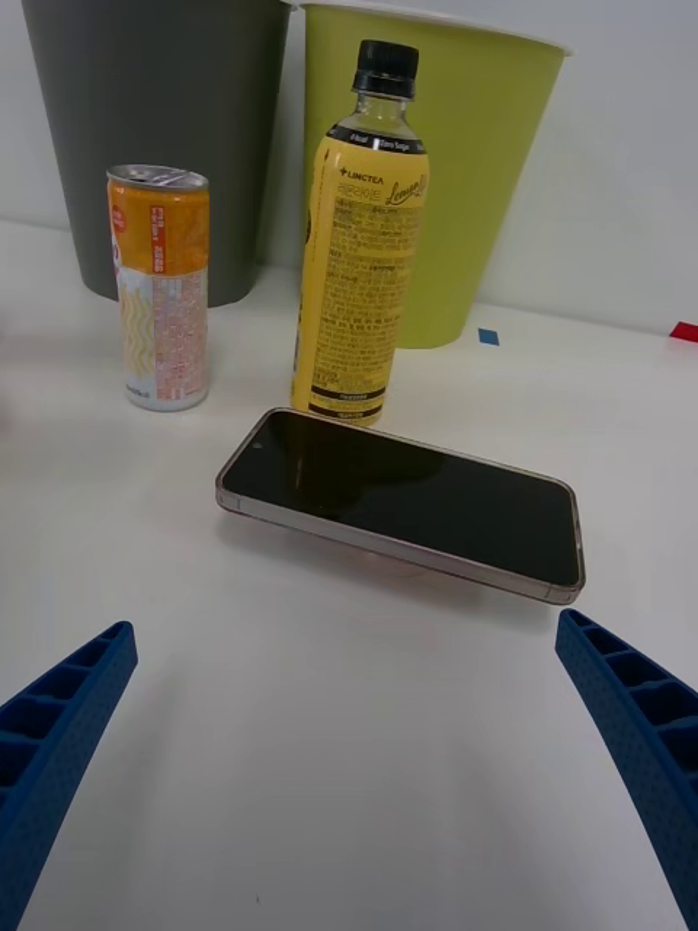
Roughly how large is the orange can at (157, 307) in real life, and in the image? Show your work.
True size ≈ 13.9 cm
Edge pixels: (157, 166), (157, 410)
Size in pixels = 410 - 166 = 244 px
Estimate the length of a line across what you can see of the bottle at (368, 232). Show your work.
True size ≈ 6.1 cm
Edge pixels: (308, 220), (416, 242)
Size in pixels = √((416 - 308)² + (242 - 220)²) = 110 px
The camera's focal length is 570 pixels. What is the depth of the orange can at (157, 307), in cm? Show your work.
Depth = focal length · true size / size in pixels = 570 · 13.9 / 244 = 32.5 cm
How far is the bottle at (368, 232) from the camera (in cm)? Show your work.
Depth = focal length · true size / size in pixels = 570 · 6.1 / 110 = 31.6 cm
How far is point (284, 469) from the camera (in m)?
0.27
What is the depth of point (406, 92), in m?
0.28
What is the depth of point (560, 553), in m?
0.24
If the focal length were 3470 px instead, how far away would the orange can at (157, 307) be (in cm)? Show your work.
Depth = focal length · true size / size in pixels = 3470 · 13.9 / 244 = 197.7 cm
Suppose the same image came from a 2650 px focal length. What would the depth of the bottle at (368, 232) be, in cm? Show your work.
Depth = focal length · true size / size in pixels = 2650 · 6.1 / 110 = 147.0 cm
